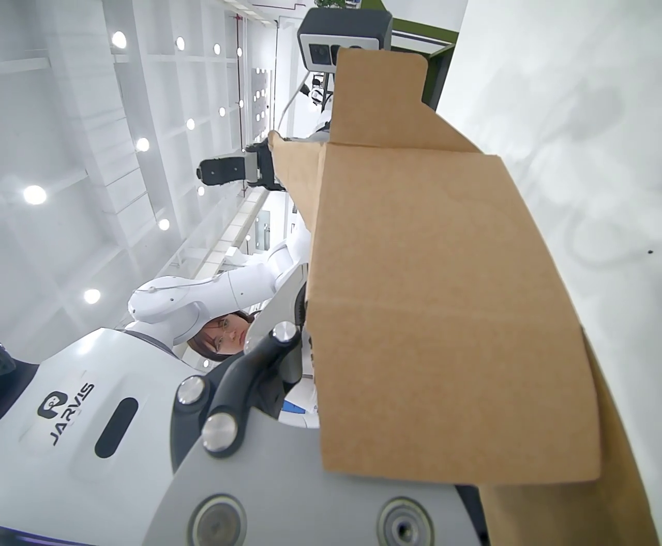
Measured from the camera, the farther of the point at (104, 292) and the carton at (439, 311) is the point at (104, 292).
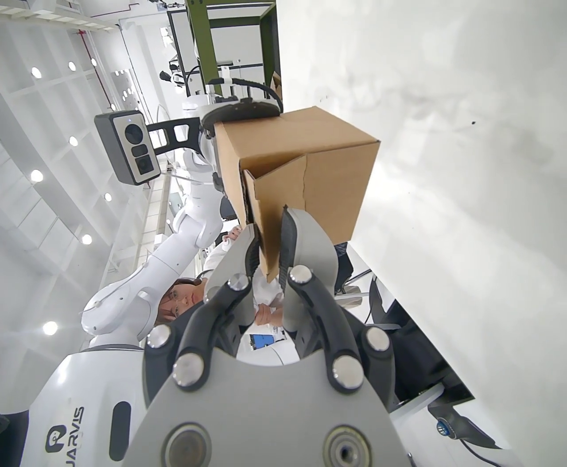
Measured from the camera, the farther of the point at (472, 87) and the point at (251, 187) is the point at (472, 87).
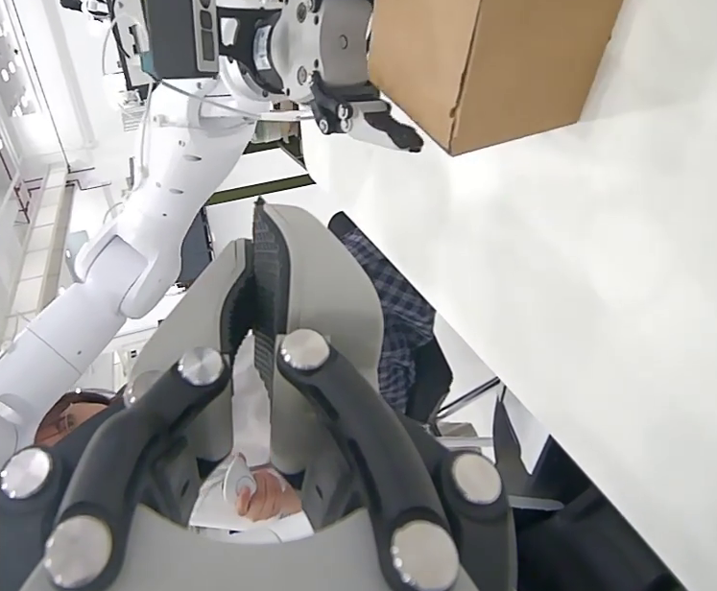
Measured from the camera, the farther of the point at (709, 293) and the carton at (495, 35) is the point at (709, 293).
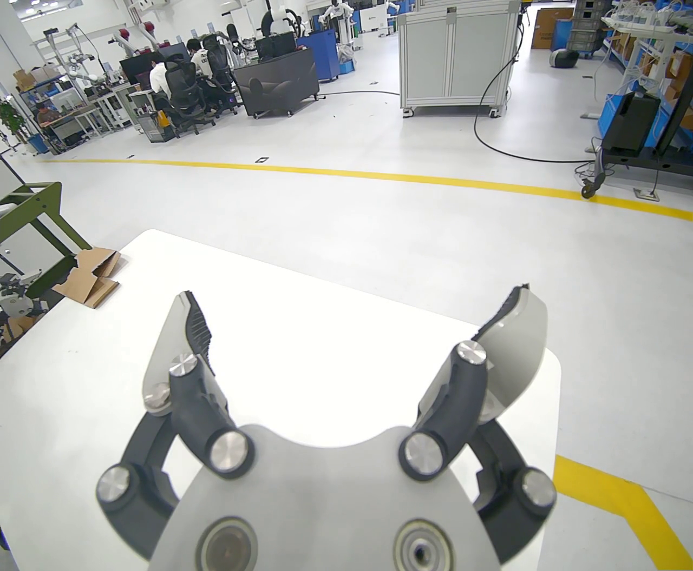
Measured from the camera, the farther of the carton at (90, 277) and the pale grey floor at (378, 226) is the pale grey floor.
